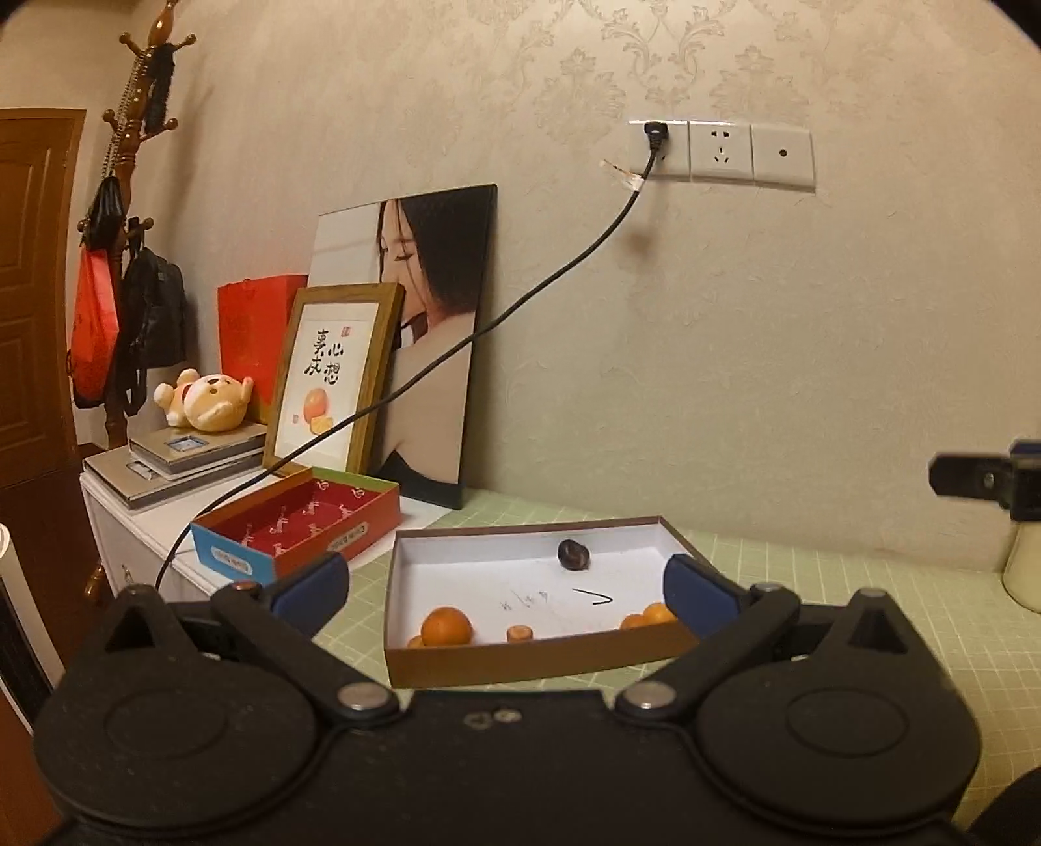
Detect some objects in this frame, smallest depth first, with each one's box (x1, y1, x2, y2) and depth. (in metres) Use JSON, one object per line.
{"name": "orange fruit", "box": [420, 607, 473, 647], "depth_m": 0.400}
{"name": "orange fruit", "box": [506, 625, 534, 642], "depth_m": 0.403}
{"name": "orange fruit", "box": [643, 602, 677, 624], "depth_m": 0.421}
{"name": "shallow cardboard box", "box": [384, 517, 704, 687], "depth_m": 0.462}
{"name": "white wall socket", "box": [751, 124, 815, 189], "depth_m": 0.485}
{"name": "white wall socket", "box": [689, 120, 753, 181], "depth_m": 0.518}
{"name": "dark round fruit", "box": [558, 539, 590, 571], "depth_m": 0.544}
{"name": "white wall socket", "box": [626, 120, 690, 180], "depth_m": 0.550}
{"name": "red and blue box", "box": [191, 468, 401, 584], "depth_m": 0.600}
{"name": "large portrait photo", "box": [308, 185, 496, 508], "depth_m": 0.712}
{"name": "wooden picture frame", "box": [264, 283, 404, 475], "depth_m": 0.763}
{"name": "orange fruit", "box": [303, 388, 329, 424], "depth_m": 0.776}
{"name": "plush toy", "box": [154, 368, 254, 432], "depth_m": 0.816}
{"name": "red paper bag", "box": [217, 275, 308, 423], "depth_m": 0.853}
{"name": "black backpack", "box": [113, 237, 187, 416], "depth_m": 0.961}

